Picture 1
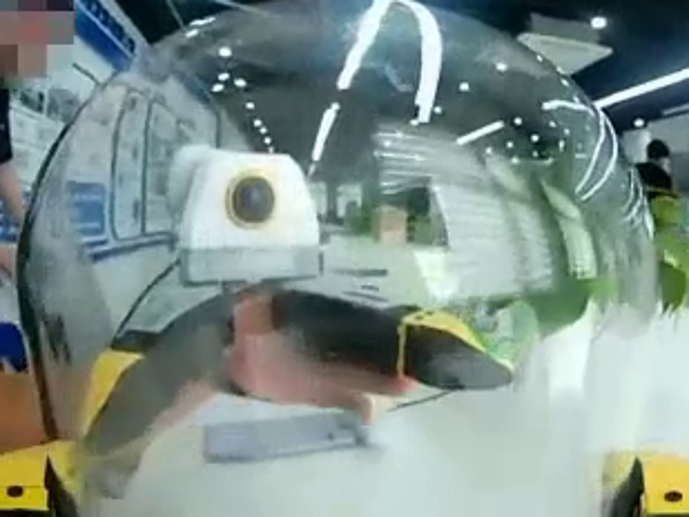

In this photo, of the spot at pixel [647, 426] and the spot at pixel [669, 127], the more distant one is the spot at pixel [669, 127].
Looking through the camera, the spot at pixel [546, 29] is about 3.28 m away.
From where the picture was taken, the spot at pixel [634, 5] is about 2.78 m away.
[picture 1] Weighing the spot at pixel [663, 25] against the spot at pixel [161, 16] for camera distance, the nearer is the spot at pixel [663, 25].
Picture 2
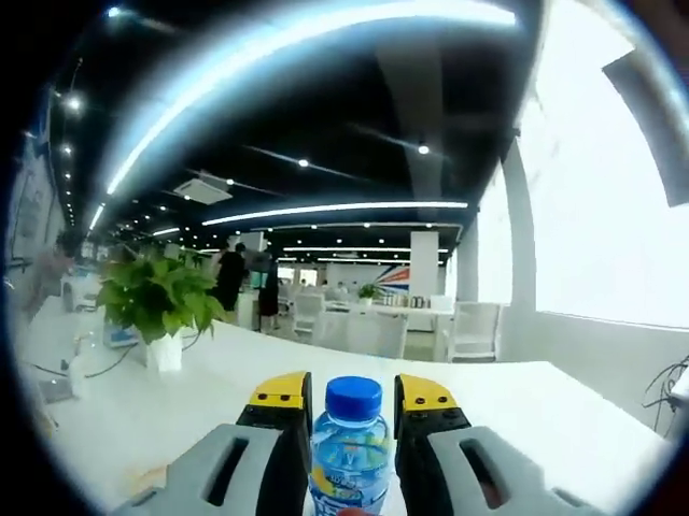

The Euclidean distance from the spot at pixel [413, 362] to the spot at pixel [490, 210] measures 3.47 m.
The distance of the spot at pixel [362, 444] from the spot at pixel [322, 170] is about 3.60 m.
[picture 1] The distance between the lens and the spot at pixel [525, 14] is 3.29 m.
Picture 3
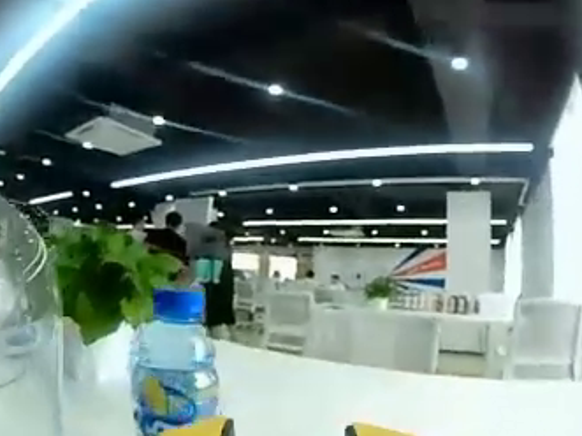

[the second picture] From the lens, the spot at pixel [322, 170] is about 3.31 m away.
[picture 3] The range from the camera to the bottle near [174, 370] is 0.24 m.
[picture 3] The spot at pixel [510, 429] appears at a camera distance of 0.48 m.
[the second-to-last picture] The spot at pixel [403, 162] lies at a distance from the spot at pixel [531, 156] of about 1.89 m.
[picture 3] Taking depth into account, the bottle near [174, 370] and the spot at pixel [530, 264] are 5.93 m apart.
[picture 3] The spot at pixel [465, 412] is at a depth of 0.59 m.
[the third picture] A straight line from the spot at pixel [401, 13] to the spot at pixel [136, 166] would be 3.90 m long.
